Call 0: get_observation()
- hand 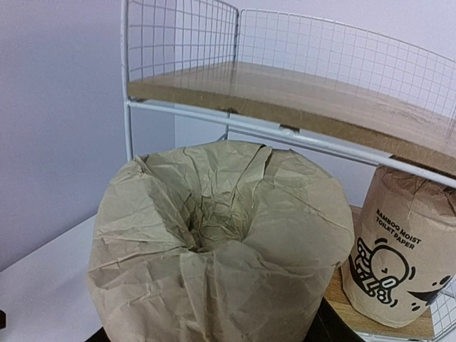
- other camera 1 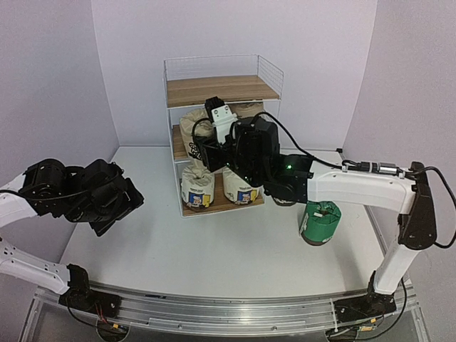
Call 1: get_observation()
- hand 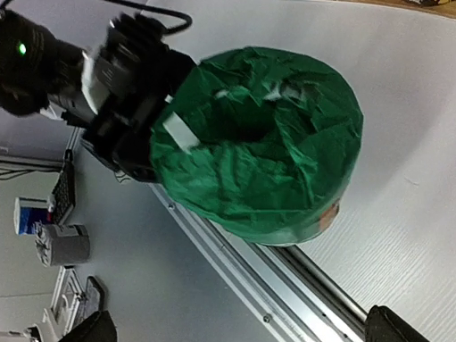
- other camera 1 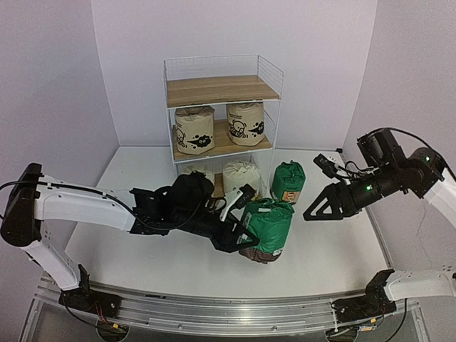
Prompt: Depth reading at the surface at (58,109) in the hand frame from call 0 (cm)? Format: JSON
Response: {"result_cm": 45}

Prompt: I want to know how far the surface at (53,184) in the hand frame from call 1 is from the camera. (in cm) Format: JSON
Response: {"result_cm": 88}

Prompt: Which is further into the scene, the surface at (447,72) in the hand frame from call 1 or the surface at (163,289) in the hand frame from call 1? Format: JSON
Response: {"result": "surface at (163,289) in the hand frame from call 1"}

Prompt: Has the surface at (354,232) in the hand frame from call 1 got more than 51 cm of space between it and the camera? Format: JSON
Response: {"result": false}

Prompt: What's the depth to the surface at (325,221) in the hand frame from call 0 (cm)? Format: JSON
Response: {"result_cm": 8}

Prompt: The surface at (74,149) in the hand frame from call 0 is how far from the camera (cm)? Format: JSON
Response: {"result_cm": 52}

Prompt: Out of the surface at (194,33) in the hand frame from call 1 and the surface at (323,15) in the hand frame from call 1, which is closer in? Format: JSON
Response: {"result": "surface at (323,15) in the hand frame from call 1"}

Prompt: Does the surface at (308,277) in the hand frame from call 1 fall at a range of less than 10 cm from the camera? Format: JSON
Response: {"result": false}

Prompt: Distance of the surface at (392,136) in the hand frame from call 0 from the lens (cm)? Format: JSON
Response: {"result_cm": 9}

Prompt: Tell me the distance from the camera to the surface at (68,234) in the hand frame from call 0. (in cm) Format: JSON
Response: {"result_cm": 53}

